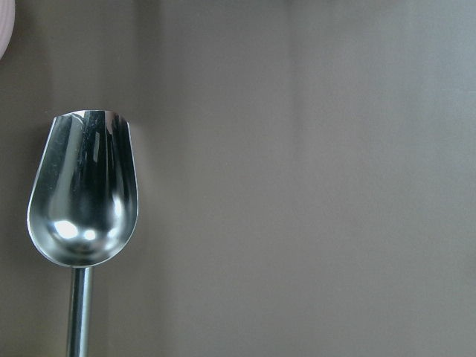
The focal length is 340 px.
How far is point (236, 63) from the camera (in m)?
0.35
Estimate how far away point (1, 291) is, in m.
0.35
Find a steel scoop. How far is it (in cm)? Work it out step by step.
Location: (82, 194)
Edge pixels: (26, 218), (126, 243)
Size in the image = sqrt((126 - 26)^2 + (243 - 218)^2) = 103 px
True size ≈ 9.1 cm
Distance from the camera = focal length * true size / size in the image = 340 * 9.1 / 103 = 30.0 cm
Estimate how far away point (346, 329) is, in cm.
38.1
